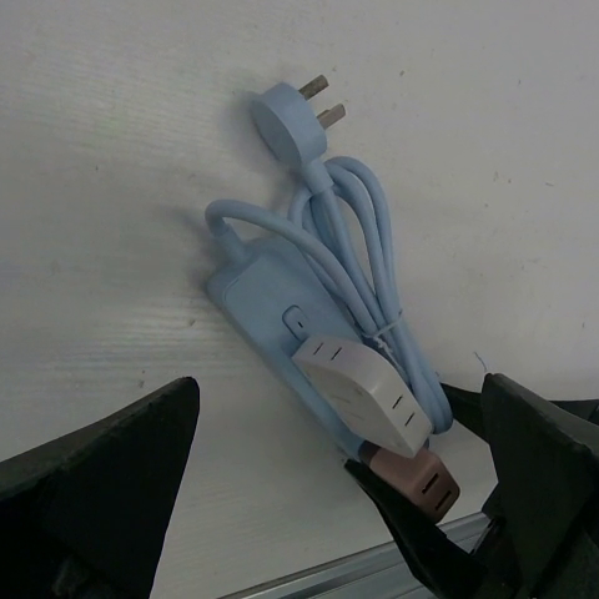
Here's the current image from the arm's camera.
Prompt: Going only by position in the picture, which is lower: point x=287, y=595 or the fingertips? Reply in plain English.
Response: Point x=287, y=595 is lower in the picture.

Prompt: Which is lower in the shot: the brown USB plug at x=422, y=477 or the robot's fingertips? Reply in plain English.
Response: The brown USB plug at x=422, y=477 is lower in the shot.

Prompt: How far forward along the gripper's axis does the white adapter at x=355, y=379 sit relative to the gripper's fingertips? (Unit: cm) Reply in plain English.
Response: The forward distance from the fingertips along the gripper's pointing direction to the white adapter at x=355, y=379 is 2.7 centimeters.

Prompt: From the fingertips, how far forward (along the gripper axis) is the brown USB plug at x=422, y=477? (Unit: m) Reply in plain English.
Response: To be level with the brown USB plug at x=422, y=477, the gripper must still advance 0.017 meters.

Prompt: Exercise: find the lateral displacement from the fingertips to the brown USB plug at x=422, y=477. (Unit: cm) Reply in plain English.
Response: The sideways correction needed to align the end effector with the brown USB plug at x=422, y=477 is 3.6 centimeters to the right.

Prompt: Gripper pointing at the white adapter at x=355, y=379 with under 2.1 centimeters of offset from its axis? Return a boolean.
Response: False

